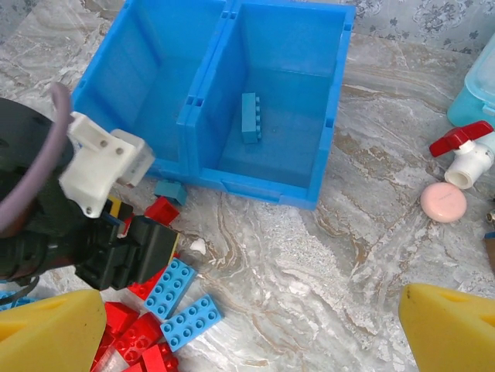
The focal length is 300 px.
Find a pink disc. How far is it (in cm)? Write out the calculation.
Position in the image: (442, 202)
Endpoints: (434, 220), (452, 185)
Size in pixels = √((452 − 434)² + (220 − 185)²) = 39 px
Real size ≈ 4.8 cm
Depth = focal length × real size / size in pixels = 300 × 4.8 / 39 = 36.9 cm
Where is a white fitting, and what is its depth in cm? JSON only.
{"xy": [464, 154], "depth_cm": 36.0}
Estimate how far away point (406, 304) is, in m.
0.091
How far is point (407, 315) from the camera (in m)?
0.090
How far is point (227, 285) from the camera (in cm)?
36.3
